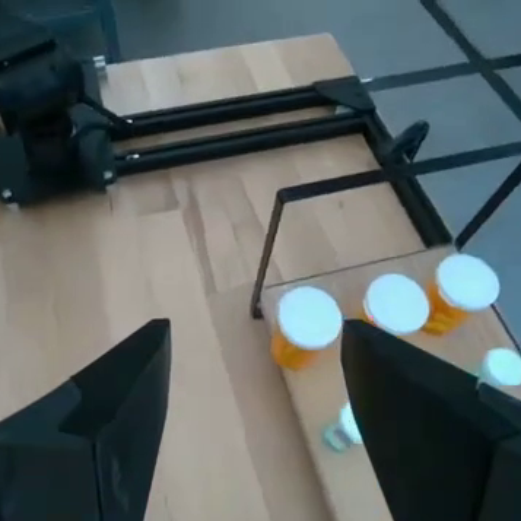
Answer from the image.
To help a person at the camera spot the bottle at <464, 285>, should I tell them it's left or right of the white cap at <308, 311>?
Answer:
right
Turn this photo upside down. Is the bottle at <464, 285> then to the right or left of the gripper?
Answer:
left
